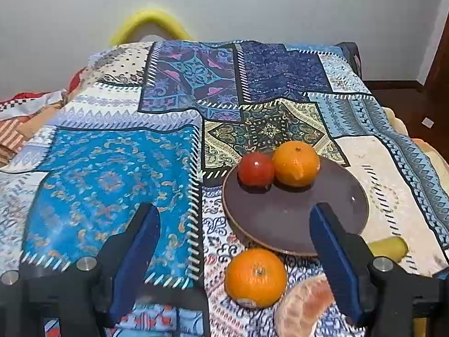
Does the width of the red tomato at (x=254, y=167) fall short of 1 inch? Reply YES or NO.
NO
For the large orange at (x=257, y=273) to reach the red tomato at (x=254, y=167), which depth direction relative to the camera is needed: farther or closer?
farther
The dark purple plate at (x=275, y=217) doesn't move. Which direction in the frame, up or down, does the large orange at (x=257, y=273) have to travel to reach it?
up
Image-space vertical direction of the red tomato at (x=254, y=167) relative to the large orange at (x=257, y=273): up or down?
up
